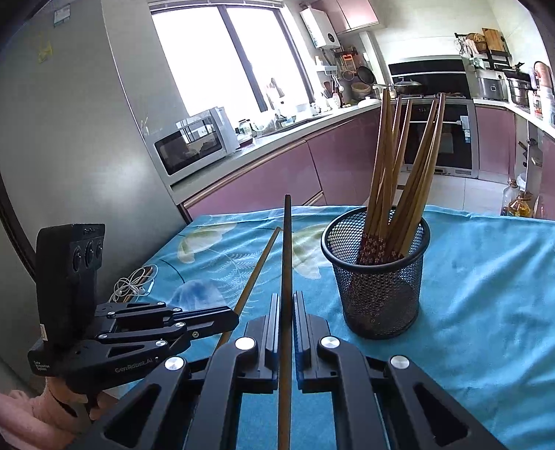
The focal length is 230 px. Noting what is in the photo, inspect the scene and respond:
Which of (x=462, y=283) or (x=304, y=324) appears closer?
(x=304, y=324)

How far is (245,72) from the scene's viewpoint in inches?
62.33

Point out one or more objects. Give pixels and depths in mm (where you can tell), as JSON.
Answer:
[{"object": "black mesh cup", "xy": [379, 284]}, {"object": "microwave", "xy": [195, 145], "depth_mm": 926}, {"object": "darker chopstick", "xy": [287, 247]}, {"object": "coiled white cable", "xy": [132, 284]}]

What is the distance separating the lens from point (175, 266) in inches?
17.64

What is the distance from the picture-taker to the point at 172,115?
1163 millimetres

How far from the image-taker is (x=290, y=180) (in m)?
1.094

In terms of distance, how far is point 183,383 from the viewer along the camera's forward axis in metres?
0.059

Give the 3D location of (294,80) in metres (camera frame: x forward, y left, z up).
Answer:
(2.016, -0.163, 1.519)

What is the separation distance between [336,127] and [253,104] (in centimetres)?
78.8

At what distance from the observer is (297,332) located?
0.281 ft

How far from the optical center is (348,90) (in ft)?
7.235

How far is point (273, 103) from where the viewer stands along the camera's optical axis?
1569 millimetres

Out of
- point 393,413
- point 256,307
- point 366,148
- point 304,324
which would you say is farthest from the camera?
point 366,148

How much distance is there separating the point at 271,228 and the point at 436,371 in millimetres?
358

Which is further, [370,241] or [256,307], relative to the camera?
[256,307]

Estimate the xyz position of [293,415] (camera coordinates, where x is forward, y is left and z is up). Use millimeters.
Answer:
(142, -12, -161)

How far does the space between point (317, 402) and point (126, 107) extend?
77.0 centimetres

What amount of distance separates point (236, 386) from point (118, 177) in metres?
0.646
